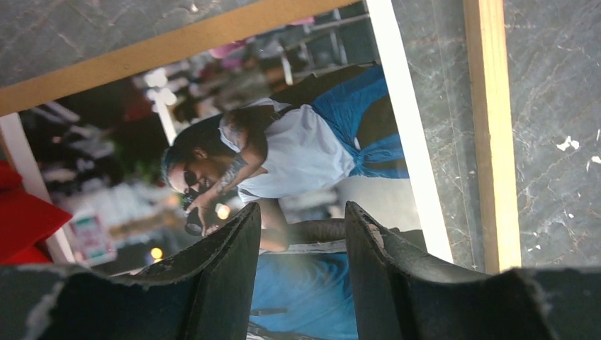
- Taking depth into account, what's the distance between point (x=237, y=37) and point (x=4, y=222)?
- Approximately 18.9 centimetres.
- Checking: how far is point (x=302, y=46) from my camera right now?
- Approximately 20.8 centimetres.
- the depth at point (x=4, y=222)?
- Approximately 19.0 centimetres.
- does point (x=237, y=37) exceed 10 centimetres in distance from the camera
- Yes.
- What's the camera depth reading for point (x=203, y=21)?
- Approximately 21.2 centimetres.
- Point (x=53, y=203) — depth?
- Approximately 23.2 centimetres.
